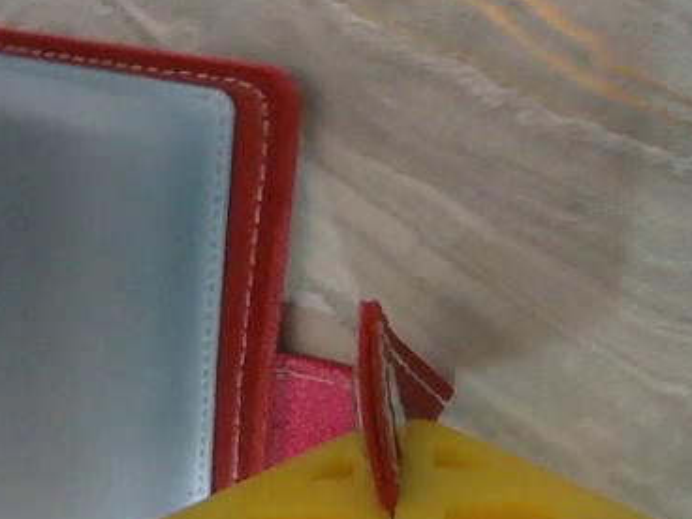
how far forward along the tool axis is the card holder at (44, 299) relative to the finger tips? About 2.2 cm, forward only.
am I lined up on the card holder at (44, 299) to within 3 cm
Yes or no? no
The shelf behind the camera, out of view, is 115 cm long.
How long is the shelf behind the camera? 115 cm
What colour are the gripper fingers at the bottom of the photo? Yellow
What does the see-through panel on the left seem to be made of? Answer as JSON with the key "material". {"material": "plastic"}
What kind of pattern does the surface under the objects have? Marble-like streaks and veins
